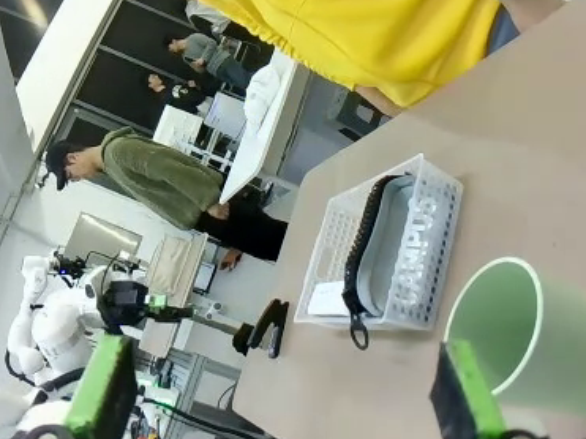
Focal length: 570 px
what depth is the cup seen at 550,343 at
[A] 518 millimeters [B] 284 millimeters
B
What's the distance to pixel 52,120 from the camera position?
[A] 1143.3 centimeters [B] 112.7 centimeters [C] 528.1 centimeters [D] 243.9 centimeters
C
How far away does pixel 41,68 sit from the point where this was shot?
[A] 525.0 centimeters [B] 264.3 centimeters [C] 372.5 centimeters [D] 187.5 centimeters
A
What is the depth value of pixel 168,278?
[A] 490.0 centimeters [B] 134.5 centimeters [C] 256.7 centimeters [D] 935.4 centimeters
C
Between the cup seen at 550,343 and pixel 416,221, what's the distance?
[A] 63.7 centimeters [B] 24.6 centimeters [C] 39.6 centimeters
C
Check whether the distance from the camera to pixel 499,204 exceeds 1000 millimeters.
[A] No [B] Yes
A
